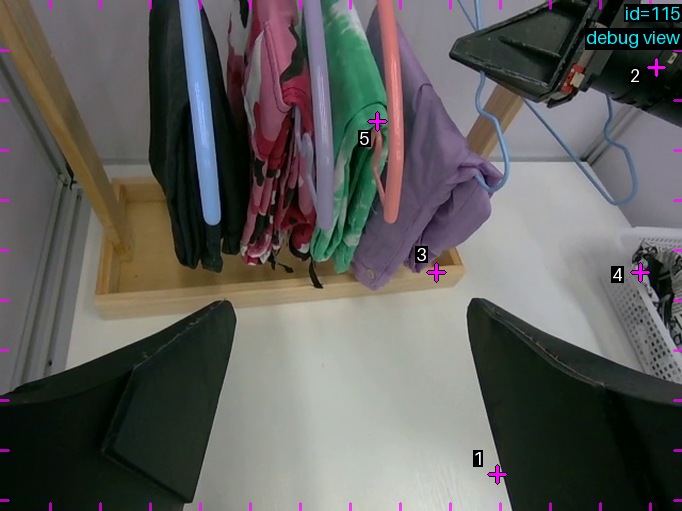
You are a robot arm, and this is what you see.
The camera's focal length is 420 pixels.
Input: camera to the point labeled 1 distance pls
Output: around 58.2 centimeters
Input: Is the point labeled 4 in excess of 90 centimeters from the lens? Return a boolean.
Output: false
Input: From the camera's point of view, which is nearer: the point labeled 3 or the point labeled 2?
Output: the point labeled 2
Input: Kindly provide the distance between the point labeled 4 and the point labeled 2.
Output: around 49.2 centimeters
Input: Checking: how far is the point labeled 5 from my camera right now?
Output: around 34.5 centimeters
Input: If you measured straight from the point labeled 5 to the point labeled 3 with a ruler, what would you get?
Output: around 40.0 centimeters
